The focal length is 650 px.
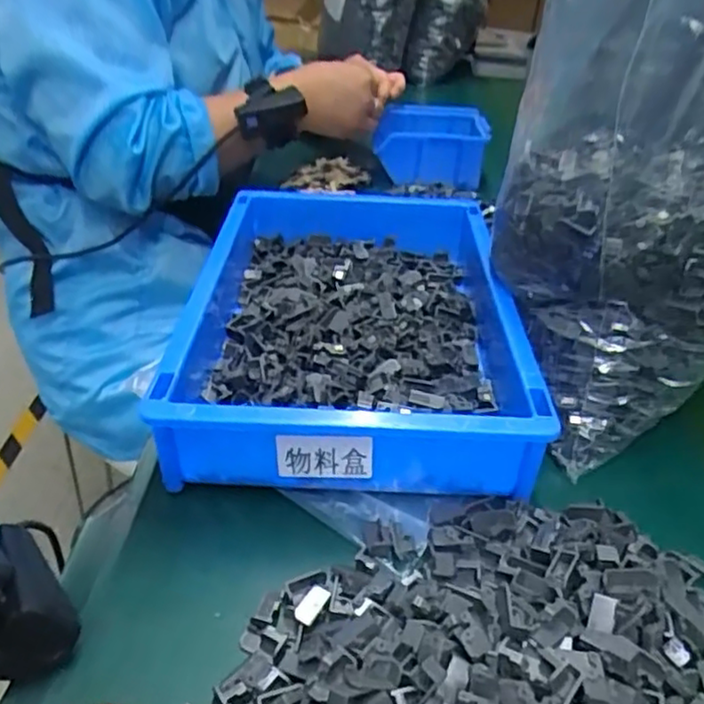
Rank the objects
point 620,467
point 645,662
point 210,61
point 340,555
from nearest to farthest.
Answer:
1. point 645,662
2. point 340,555
3. point 620,467
4. point 210,61

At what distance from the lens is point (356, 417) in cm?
32.3

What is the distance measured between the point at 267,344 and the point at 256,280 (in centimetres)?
10.2

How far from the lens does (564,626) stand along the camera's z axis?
0.279 meters

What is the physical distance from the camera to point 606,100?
353mm

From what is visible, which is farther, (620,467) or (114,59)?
(114,59)

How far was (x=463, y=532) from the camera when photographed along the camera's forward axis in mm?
336

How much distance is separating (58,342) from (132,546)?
0.512 metres

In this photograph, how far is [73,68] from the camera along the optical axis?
2.044ft

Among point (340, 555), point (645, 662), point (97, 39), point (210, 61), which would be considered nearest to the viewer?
point (645, 662)

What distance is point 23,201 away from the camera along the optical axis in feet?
2.500

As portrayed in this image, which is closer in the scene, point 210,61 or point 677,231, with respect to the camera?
point 677,231

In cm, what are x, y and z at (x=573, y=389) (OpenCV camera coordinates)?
(13.5, 2.3, 39.7)

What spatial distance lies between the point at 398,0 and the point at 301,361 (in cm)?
101.3

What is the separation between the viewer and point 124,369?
767mm

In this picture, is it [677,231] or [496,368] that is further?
[496,368]

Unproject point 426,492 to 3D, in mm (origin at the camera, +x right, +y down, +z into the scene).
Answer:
(41, 78, 362)

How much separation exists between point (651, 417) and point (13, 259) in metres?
0.743

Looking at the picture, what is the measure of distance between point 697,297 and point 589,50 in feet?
0.505

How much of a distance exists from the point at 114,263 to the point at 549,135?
1.735ft

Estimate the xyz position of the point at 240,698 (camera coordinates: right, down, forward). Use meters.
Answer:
(-0.045, 0.141, 0.266)

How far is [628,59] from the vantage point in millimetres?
298

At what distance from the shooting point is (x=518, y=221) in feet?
1.322
